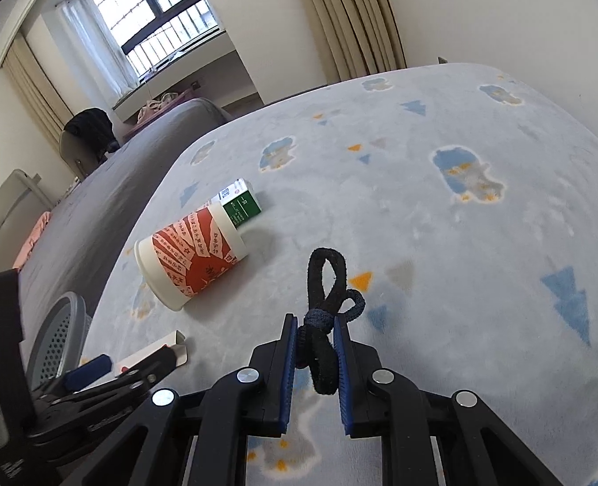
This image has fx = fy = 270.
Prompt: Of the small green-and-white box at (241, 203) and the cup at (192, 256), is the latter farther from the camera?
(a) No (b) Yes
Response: a

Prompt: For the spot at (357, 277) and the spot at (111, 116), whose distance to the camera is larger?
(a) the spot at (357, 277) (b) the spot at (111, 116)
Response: b

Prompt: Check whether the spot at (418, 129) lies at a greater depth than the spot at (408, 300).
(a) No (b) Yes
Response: b

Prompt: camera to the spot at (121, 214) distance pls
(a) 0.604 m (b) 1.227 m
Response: a

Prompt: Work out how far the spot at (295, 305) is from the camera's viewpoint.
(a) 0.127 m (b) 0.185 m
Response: b

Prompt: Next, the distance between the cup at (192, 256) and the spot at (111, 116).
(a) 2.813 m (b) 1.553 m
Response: a

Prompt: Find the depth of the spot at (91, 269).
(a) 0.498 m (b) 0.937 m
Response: a

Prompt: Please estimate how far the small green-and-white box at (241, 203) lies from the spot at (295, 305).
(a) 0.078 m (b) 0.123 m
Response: b

